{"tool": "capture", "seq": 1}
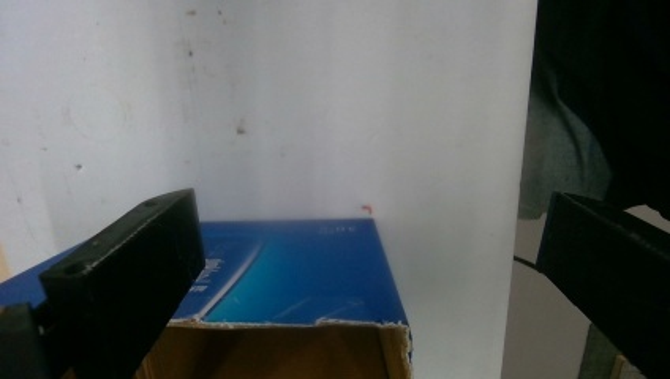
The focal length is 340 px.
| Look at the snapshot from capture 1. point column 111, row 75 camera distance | 29.3 centimetres |
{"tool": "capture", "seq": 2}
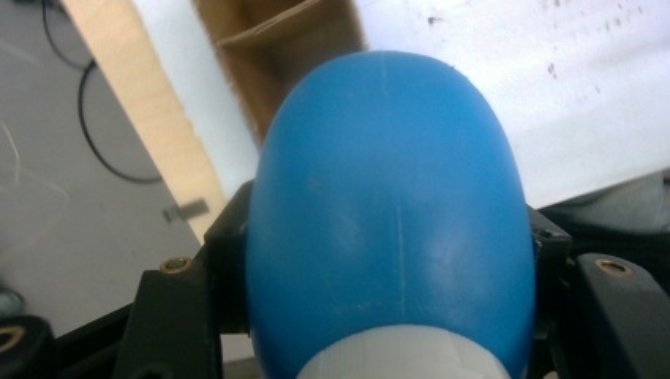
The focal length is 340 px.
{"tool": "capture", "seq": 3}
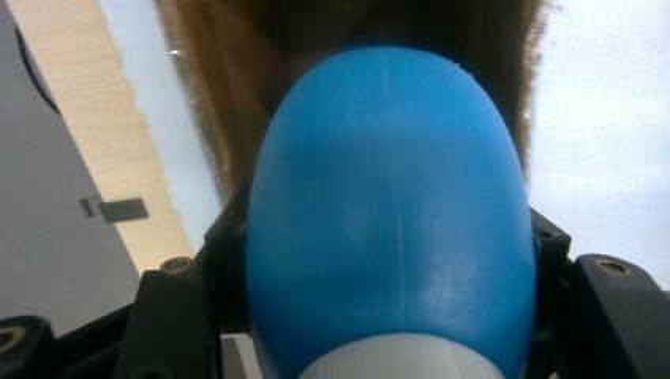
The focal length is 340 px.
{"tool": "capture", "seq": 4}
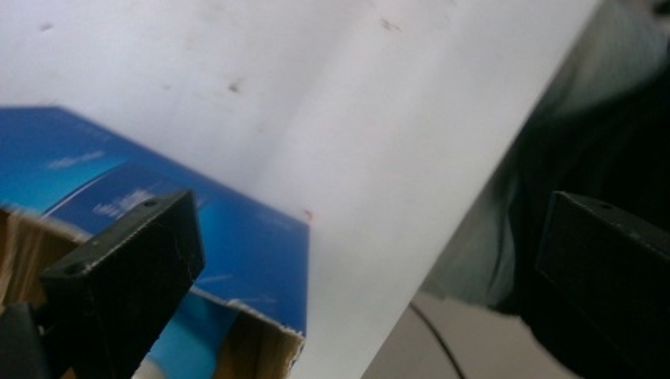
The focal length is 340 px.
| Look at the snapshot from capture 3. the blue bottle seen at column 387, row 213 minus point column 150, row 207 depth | -25.6 centimetres |
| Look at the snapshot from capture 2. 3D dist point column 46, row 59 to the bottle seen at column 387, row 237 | 140.4 centimetres |
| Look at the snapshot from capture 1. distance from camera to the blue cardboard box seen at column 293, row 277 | 21.9 centimetres |
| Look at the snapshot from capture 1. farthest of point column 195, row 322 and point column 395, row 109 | Point column 395, row 109 |
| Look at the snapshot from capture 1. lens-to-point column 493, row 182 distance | 32.2 centimetres |
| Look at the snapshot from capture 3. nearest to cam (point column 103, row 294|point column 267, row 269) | Point column 267, row 269 |
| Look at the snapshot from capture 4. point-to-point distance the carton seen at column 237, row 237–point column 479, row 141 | 23.9 centimetres |
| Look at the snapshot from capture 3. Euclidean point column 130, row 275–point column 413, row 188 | 133.2 centimetres |
